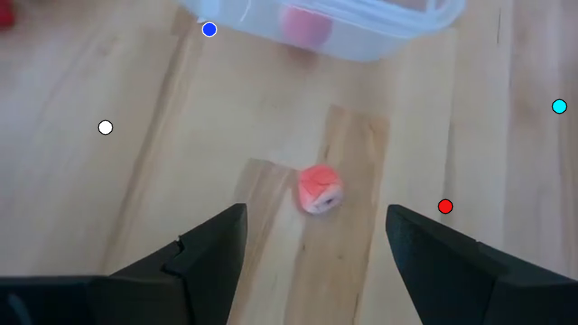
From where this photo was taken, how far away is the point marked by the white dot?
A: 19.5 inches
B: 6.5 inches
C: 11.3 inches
B
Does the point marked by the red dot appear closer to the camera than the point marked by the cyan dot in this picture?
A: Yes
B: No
A
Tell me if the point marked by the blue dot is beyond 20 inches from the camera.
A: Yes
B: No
B
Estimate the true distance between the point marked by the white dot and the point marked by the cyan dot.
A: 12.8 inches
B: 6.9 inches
A
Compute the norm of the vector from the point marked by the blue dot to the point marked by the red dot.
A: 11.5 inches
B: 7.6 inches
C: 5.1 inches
B
